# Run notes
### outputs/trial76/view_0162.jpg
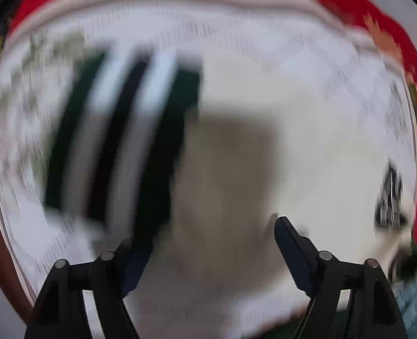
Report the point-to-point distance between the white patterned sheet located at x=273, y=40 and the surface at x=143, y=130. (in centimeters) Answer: About 12.6 cm.
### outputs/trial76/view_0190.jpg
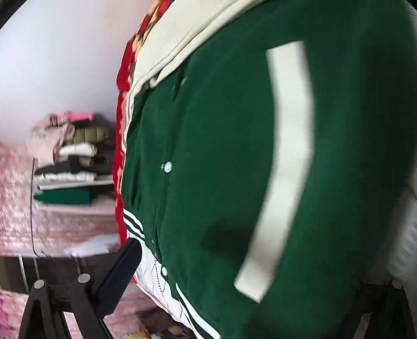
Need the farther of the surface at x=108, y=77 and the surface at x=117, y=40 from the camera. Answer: The surface at x=108, y=77.
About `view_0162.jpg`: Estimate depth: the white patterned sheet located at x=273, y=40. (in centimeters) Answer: About 11.8 cm.
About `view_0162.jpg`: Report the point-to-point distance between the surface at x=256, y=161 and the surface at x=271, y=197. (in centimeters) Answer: About 2.6 cm.
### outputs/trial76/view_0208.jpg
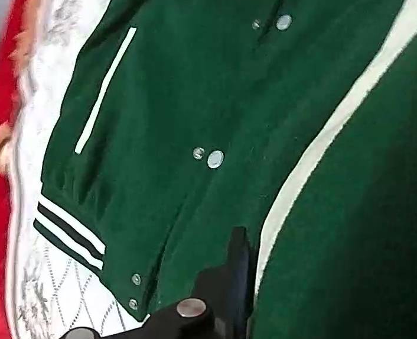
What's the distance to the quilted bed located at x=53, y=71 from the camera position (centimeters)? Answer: About 57.7 cm.
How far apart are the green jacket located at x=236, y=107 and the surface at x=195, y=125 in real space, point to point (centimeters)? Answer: About 3.6 cm.
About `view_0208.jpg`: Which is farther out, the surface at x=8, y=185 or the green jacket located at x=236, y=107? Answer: The surface at x=8, y=185.
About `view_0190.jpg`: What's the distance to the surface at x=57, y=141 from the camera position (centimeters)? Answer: About 126.6 cm.
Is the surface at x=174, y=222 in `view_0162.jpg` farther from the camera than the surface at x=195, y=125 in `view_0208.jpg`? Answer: Nope.
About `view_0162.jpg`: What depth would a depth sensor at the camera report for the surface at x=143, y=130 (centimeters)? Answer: About 10.4 cm.
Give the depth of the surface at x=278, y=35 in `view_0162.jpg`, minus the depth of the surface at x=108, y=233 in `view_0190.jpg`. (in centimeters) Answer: -149.5 cm.
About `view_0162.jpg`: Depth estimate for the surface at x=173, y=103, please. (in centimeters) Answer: About 10.7 cm.
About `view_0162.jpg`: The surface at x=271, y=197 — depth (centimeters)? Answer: About 11.5 cm.
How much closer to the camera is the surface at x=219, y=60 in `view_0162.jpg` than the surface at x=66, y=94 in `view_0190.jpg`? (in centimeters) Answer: 109.3 cm.
